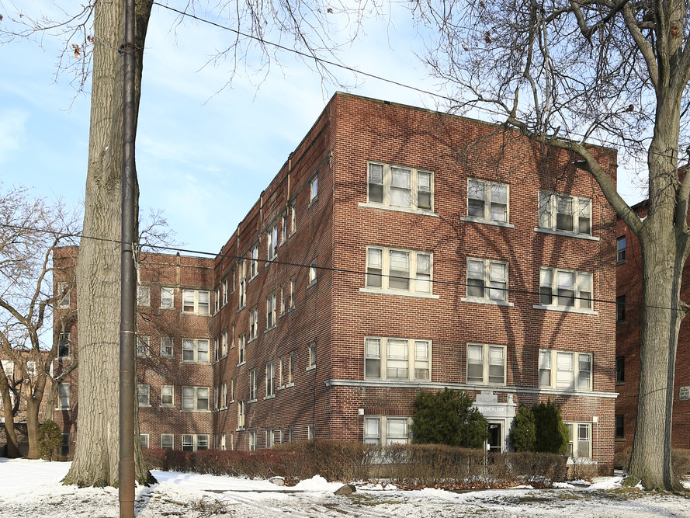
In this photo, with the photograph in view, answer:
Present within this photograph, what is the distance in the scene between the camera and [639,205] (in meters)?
44.5

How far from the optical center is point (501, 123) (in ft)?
78.8

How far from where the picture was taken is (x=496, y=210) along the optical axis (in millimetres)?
32123

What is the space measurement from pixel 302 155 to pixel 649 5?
16.1 meters

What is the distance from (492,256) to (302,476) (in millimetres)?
12841

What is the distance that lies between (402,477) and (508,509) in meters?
5.50

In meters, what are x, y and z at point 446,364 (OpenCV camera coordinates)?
(3.81, 3.95, 30.06)

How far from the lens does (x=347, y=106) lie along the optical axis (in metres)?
29.7

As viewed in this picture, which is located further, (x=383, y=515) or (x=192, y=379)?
(x=192, y=379)

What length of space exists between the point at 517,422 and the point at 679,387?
12.1 metres

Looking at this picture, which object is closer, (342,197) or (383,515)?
(383,515)

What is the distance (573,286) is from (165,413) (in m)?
28.4

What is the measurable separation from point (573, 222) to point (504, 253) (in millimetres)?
3926

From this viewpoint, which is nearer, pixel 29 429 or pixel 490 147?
pixel 490 147

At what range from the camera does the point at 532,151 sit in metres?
32.9

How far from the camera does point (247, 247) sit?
45.6 meters

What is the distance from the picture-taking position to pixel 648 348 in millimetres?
21350

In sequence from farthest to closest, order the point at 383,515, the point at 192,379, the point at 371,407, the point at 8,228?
the point at 192,379, the point at 8,228, the point at 371,407, the point at 383,515

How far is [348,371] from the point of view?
93.7 feet

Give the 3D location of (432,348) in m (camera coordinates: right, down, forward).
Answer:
(3.28, 3.33, 29.97)

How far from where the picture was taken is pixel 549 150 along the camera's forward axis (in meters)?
33.0

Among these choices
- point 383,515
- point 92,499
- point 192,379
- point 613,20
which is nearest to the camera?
point 92,499

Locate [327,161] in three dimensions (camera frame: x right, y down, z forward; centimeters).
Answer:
(-64, -367, 3040)
